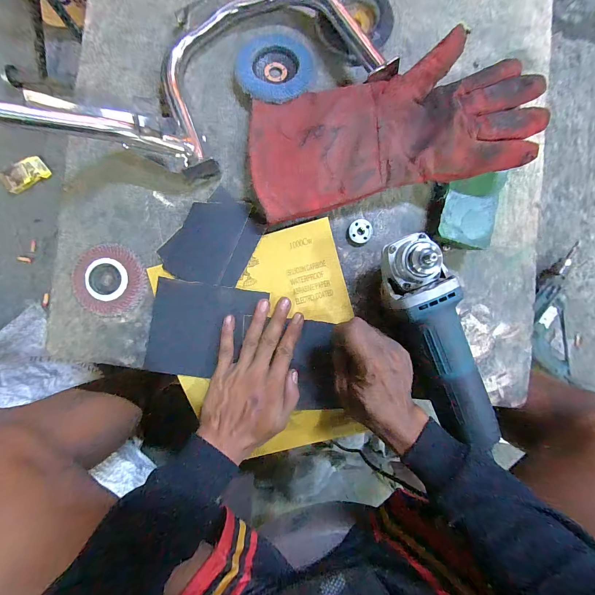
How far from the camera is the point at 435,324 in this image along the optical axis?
29.2 cm

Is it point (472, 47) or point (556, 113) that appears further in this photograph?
point (556, 113)

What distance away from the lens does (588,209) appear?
33.67 inches

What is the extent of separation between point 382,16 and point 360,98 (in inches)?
5.78

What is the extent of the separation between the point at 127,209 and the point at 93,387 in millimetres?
307

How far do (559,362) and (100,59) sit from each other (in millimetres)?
1195

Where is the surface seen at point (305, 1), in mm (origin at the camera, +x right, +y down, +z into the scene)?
(9, -340, 328)

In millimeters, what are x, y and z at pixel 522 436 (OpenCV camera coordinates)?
(328, 203, 417)

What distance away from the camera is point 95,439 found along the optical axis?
1.182ft

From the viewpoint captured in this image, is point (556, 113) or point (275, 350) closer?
point (275, 350)

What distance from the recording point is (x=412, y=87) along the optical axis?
31.2 centimetres

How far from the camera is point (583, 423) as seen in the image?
1.132 ft

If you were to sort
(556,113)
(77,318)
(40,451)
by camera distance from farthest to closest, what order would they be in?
(556,113), (77,318), (40,451)

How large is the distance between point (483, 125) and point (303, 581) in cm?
56.2

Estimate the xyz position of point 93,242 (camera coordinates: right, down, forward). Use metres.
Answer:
(-0.246, -0.067, 0.346)

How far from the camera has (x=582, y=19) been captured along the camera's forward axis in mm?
894

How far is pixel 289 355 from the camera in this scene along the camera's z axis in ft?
1.12

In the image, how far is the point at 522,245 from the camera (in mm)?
370

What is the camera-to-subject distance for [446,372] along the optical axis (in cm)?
29.8

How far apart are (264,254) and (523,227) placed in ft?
1.11

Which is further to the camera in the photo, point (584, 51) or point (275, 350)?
point (584, 51)

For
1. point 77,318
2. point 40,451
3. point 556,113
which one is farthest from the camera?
point 556,113

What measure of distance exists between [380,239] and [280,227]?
127 mm
